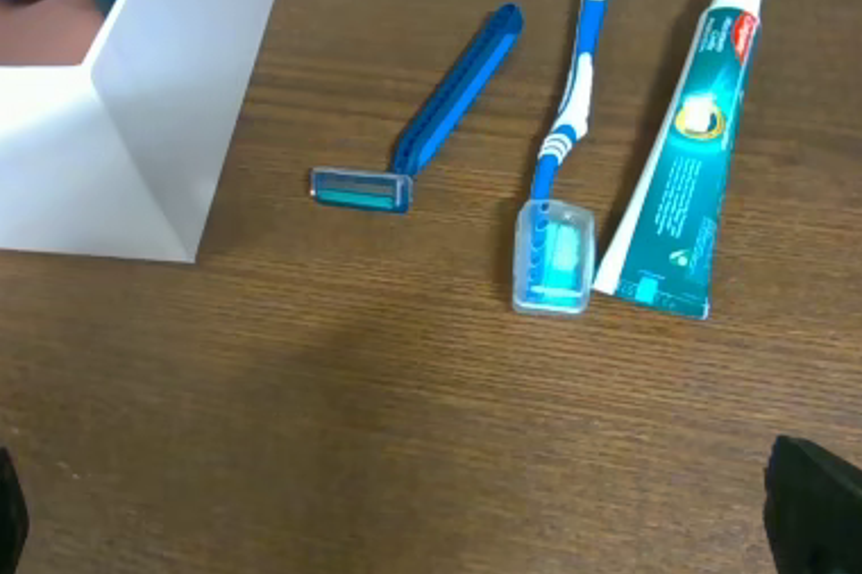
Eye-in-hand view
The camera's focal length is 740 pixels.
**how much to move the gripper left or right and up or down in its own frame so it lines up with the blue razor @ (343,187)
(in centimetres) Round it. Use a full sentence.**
The sideways and vertical offset from the gripper's axis to the blue razor @ (343,187) is 1 centimetre left and 3 centimetres down.

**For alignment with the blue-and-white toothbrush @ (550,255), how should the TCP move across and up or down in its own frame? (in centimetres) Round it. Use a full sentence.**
In the end effector's frame, pointing the fingers straight at the blue-and-white toothbrush @ (550,255) calls for a shift of 5 centimetres right and 4 centimetres down.

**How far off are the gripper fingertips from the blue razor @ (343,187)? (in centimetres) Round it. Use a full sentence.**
From the end effector fingertips to the blue razor @ (343,187) it is 17 centimetres.

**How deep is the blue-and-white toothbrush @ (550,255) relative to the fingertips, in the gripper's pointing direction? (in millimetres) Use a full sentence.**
The forward distance from the fingertips along the gripper's pointing direction to the blue-and-white toothbrush @ (550,255) is 134 millimetres.

